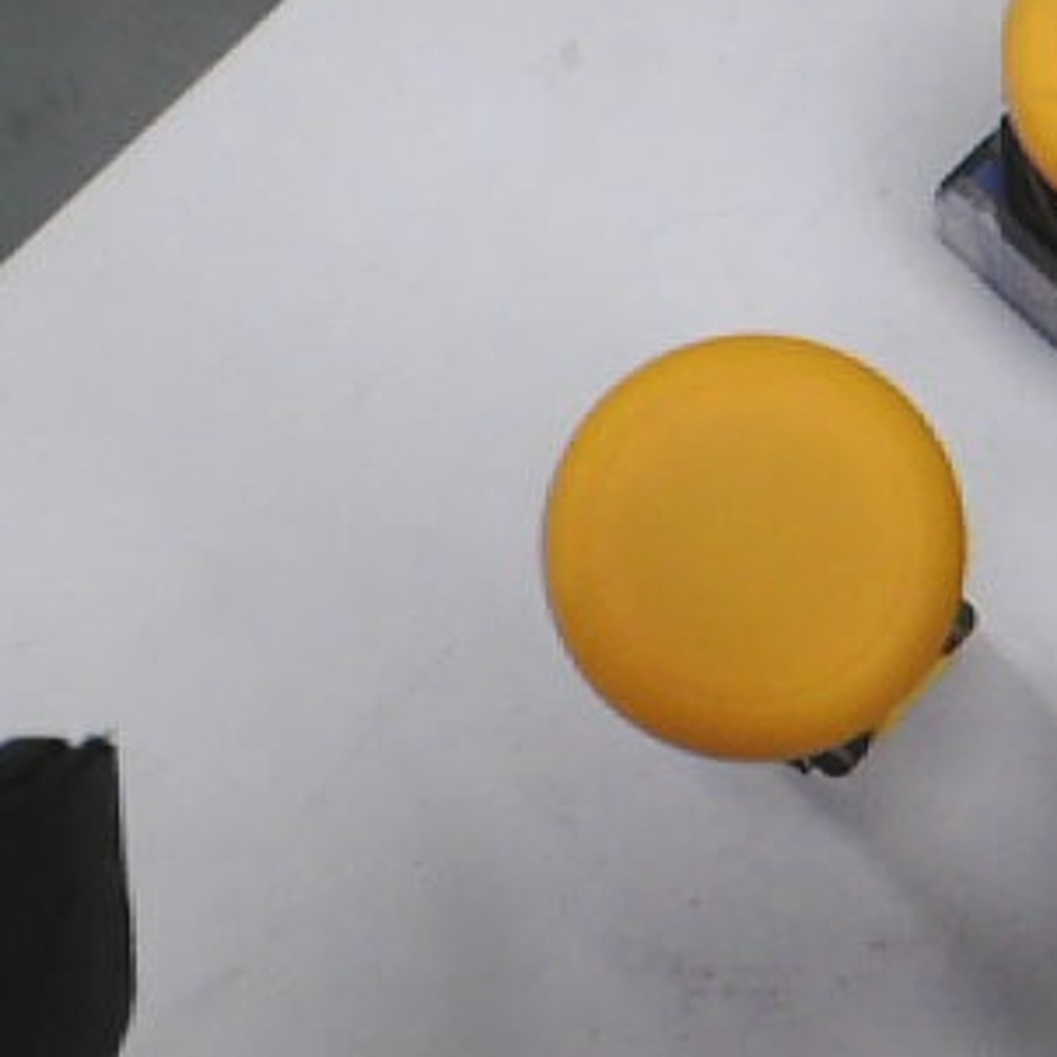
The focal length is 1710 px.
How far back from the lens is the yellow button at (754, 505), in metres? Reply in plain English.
Estimated at 0.151m.
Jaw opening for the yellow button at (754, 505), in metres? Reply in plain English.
I'd say 0.037m.
